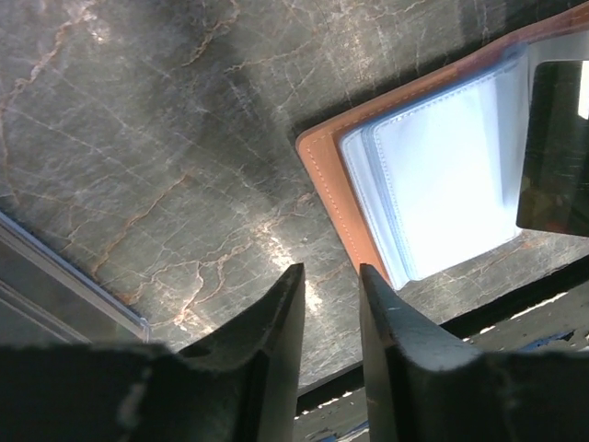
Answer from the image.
### Looking at this photo, what's the depth of the surface at (484, 191) (centimeters)? Roughly is fine. Reply in plain English.
From where the picture was taken, the surface at (484, 191) is about 16cm away.

### What is the direct line distance between the surface at (192, 177) and the surface at (46, 237) (centimeters)? Roughly is fine. Reply in plain English.
The surface at (192, 177) and the surface at (46, 237) sit about 5cm from each other.

### Report the depth value at the surface at (513, 335). [centimeters] Roughly is fine. Reply in plain English.
The distance between the lens and the surface at (513, 335) is 28cm.

### Compare the surface at (128, 25) with the surface at (192, 177): which one is closer to the camera? Reply in plain English.
Between the surface at (128, 25) and the surface at (192, 177), the lens is nearest to the surface at (128, 25).

### Who is nearer to the camera, the surface at (528, 150) or the surface at (323, 392)? Reply in plain English.
The surface at (528, 150) and the surface at (323, 392) differ in depth, and the closer of them is the surface at (528, 150).

### How far away from the viewer does the surface at (46, 237) sit (centimeters)? Roughly is fine. Reply in plain English.
Measured from the camera, the surface at (46, 237) is 14cm away.

### I want to know how far the surface at (513, 335) is from the surface at (528, 150). [centimeters] Roughly is fine. Reply in plain English.
A string stretched from the surface at (513, 335) to the surface at (528, 150) would measure 21cm.

